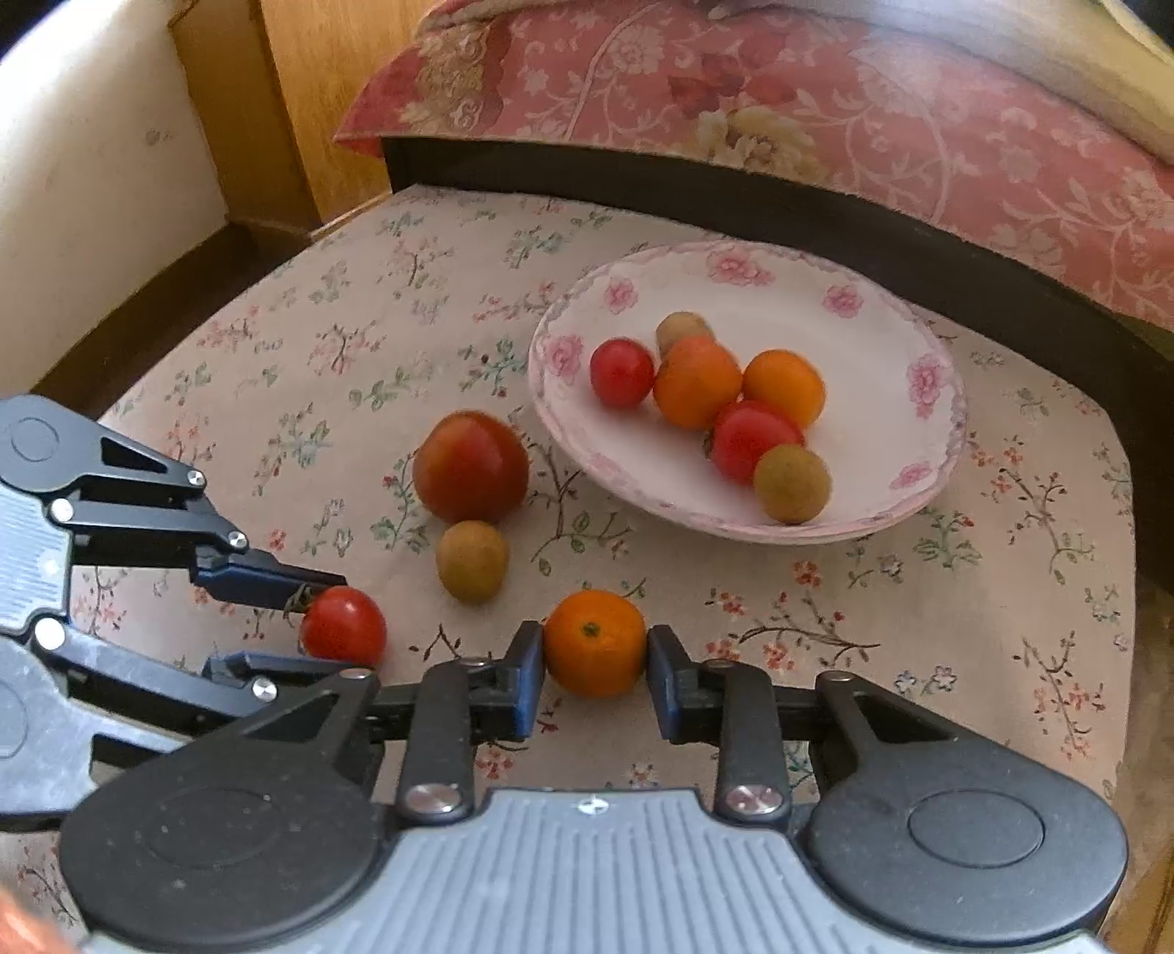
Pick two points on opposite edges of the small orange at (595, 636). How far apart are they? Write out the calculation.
True size: about 2.9 cm
Opposite edges: (595, 590), (595, 698)
Size in pixels = 698 - 590 = 108 px
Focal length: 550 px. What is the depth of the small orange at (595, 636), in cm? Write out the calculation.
Depth = focal length * true size / size in pixels = 550 * 2.9 / 108 = 14.8 cm
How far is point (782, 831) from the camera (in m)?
0.05
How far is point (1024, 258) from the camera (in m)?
0.20
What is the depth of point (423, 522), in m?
0.21
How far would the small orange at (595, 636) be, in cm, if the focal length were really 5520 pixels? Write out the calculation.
Depth = focal length * true size / size in pixels = 5520 * 2.9 / 108 = 148.2 cm
